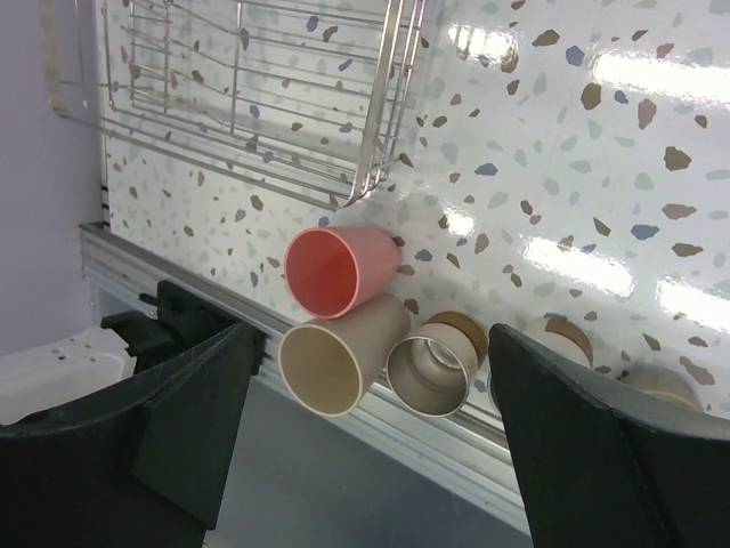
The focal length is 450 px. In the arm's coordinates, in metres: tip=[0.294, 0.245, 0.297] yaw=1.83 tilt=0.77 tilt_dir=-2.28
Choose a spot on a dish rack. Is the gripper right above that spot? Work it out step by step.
Dish rack: pixel (277, 96)
Going straight down, the gripper lands at: (531, 226)
Error right in the picture ≈ -0.269 m
Error up in the picture ≈ 0.121 m
Picture right, in the arm's axes = (cos(yaw), sin(yaw)) = (cos(1.83), sin(1.83)) = (-0.256, 0.967)
Picture up, in the arm's axes = (-sin(yaw), cos(yaw)) = (-0.967, -0.256)
Move = error right × picture right + error up × picture up = -0.269 × (-0.256, 0.967) + 0.121 × (-0.967, -0.256) = (-0.048, -0.291) m
Target = tip + move = (0.294, 0.245) + (-0.048, -0.291) = (0.246, -0.046) m
Distance to move = √((-0.048)² + (-0.291)²) = 0.295 m
Lined up (within 0.02 m)? 0.295 ≥ 0.02, so no
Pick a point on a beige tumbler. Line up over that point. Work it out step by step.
Beige tumbler: pixel (331, 359)
Going straight down, the gripper lands at: (531, 226)
Error right in the picture ≈ -0.162 m
Error up in the picture ≈ -0.130 m
Picture right, in the arm's axes = (cos(yaw), sin(yaw)) = (cos(1.83), sin(1.83)) = (-0.256, 0.967)
Picture up, in the arm's axes = (-sin(yaw), cos(yaw)) = (-0.967, -0.256)
Move = error right × picture right + error up × picture up = -0.162 × (-0.256, 0.967) + (-0.130) × (-0.967, -0.256) = (0.167, -0.123) m
Target = tip + move = (0.294, 0.245) + (0.167, -0.123) = (0.461, 0.122) m
Distance to move = √(0.167² + (-0.123)²) = 0.207 m
Already lined up (within 0.02 m)? 0.207 ≥ 0.02, so no
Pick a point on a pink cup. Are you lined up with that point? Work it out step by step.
Pink cup: pixel (338, 267)
Going straight down, the gripper lands at: (531, 226)
Error right in the picture ≈ -0.170 m
Error up in the picture ≈ -0.047 m
Picture right, in the arm's axes = (cos(yaw), sin(yaw)) = (cos(1.83), sin(1.83)) = (-0.256, 0.967)
Picture up, in the arm's axes = (-sin(yaw), cos(yaw)) = (-0.967, -0.256)
Move = error right × picture right + error up × picture up = -0.170 × (-0.256, 0.967) + (-0.047) × (-0.967, -0.256) = (0.089, -0.152) m
Target = tip + move = (0.294, 0.245) + (0.089, -0.152) = (0.383, 0.093) m
Distance to move = √(0.089² + (-0.152)²) = 0.176 m
Lined up (within 0.02 m)? 0.176 ≥ 0.02, so no
